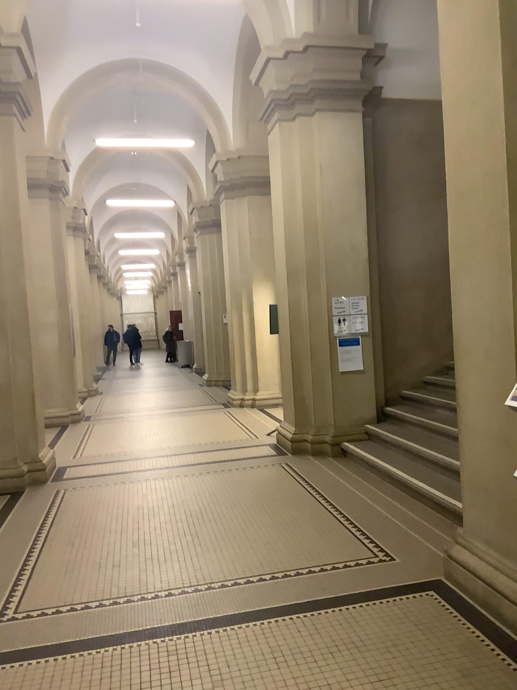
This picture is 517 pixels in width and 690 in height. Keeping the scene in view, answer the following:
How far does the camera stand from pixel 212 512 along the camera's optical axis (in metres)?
4.77

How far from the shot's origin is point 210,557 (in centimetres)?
386

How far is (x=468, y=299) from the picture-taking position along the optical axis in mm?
3123

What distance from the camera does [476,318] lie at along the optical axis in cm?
310

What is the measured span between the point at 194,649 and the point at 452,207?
2634 mm

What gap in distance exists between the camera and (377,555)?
374 centimetres

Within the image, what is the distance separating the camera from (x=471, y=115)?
2.94 metres

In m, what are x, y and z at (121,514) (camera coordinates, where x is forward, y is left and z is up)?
(4.78, 1.14, -1.48)

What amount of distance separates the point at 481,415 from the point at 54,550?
10.1 ft

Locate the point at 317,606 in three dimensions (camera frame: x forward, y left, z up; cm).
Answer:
(312, -33, -147)

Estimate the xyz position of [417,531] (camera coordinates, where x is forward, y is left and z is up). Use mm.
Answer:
(4082, -1143, -1381)

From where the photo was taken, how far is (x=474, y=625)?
112 inches

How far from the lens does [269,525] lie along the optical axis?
440 cm

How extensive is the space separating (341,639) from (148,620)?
105cm

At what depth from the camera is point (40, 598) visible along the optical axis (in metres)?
3.40

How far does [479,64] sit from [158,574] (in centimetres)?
345
